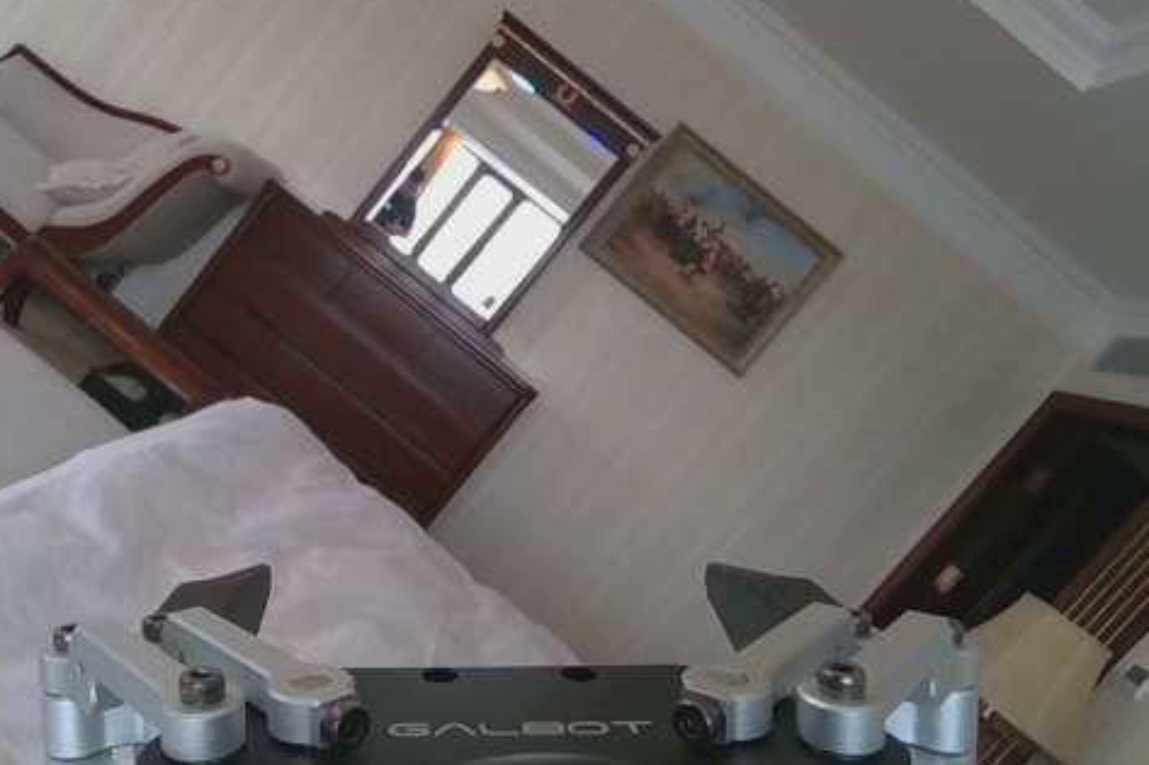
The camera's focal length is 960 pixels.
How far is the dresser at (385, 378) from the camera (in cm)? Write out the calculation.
Physical size ≈ 114.8 cm
Edges: (219, 252), (484, 453)
Size in pixels = √((484 - 219)² + (453 - 252)²) = 333 px
Depth = focal length × physical size / size in pixels = 960 × 114.8 / 333 = 331.0 cm
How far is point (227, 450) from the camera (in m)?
1.38
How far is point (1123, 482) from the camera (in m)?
3.38
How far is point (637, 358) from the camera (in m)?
3.71
